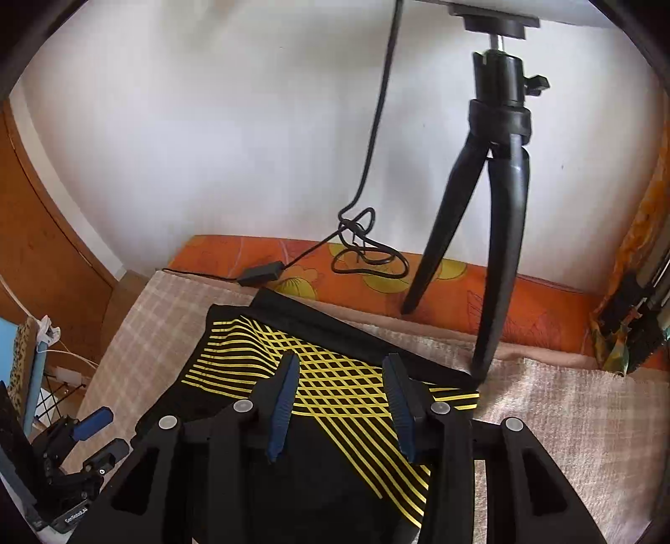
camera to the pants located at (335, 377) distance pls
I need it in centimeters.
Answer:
19.2cm
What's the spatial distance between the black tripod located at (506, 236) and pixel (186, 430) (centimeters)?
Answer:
15.8cm
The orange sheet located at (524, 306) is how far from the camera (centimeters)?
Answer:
20.3cm
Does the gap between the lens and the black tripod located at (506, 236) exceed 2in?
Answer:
yep
